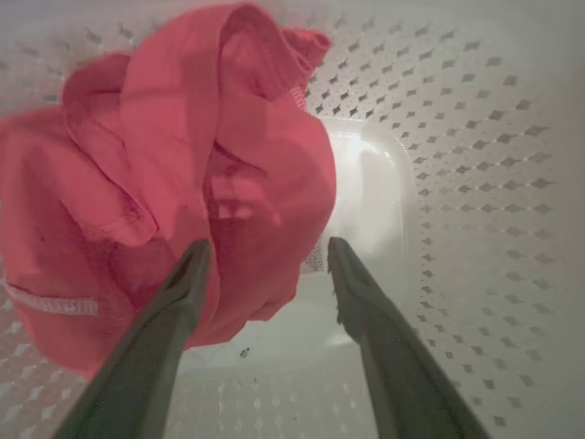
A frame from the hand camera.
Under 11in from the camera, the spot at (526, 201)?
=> Yes.
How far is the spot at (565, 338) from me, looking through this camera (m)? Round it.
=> Maybe 0.14m.
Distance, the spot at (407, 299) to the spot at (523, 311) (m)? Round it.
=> The distance is about 0.09m.
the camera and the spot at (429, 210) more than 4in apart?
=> Yes.
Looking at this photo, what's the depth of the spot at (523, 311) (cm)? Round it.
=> 16cm or so.
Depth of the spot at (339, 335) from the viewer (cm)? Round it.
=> Around 25cm.
